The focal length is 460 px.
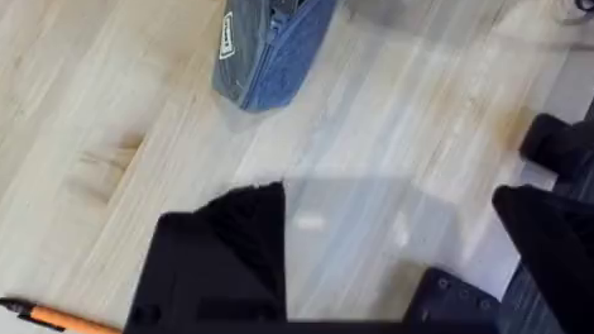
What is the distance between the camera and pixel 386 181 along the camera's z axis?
1.404 feet

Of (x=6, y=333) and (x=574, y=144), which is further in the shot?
(x=6, y=333)

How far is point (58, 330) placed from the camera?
410mm

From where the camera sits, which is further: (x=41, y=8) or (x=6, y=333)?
(x=41, y=8)

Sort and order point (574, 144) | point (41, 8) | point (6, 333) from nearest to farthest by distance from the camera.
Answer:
point (574, 144), point (6, 333), point (41, 8)

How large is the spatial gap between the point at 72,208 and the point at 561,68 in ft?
1.566

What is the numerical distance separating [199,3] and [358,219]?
25.7 centimetres

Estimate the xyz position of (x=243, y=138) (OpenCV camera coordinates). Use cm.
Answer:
(-5.1, -2.7, 43.0)

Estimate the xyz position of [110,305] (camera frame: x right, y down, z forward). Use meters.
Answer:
(-0.168, 0.125, 0.413)

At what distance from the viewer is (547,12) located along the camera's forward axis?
1.466 feet

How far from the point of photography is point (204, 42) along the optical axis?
17.30 inches

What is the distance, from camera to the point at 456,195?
1.402 ft

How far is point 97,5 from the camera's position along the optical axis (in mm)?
442

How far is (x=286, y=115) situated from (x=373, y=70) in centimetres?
9.4

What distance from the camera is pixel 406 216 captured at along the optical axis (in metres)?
0.425

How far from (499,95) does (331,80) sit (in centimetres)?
15.9

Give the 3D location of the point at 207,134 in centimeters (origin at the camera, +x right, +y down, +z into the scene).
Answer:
(-8.4, -3.0, 43.0)

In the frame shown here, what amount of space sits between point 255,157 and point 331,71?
0.358 ft

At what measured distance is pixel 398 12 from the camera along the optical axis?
445 millimetres

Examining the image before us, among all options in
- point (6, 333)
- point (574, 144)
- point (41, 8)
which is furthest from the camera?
point (41, 8)

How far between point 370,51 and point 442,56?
0.069 m

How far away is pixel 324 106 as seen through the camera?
1.425 ft
